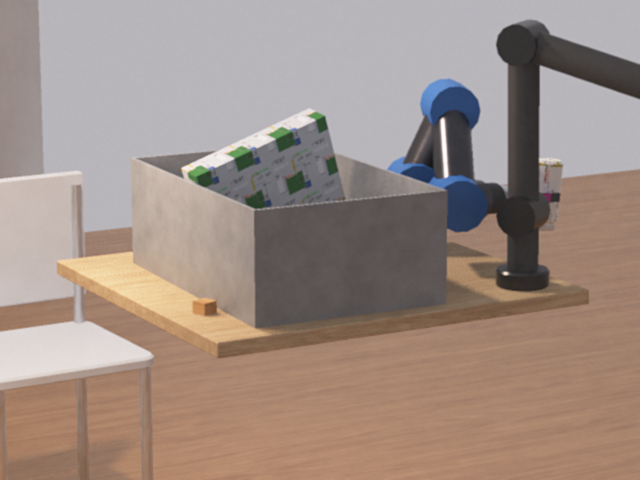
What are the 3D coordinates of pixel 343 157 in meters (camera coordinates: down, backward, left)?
(-0.169, -4.479, -0.048)

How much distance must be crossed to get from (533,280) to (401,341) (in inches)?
116.12

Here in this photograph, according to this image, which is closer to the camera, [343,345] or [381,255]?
[381,255]

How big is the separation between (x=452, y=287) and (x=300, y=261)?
1.368ft

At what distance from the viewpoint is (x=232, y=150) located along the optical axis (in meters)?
4.269

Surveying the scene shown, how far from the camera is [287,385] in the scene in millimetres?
6689

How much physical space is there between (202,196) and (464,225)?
0.570 meters

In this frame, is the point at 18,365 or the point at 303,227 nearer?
the point at 303,227

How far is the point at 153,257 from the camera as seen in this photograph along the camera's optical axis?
4408 mm

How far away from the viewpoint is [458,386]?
21.885ft

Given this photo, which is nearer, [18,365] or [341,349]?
[18,365]

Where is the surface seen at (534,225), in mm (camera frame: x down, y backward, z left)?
(-28, -4227, -414)

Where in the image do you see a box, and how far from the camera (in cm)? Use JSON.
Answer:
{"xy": [275, 166], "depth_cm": 429.0}

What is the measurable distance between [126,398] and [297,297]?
262.6cm

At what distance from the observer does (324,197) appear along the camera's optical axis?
4375 millimetres

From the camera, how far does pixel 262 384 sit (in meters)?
6.701

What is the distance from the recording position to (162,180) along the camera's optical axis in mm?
4323

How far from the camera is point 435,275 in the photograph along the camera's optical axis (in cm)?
414.0
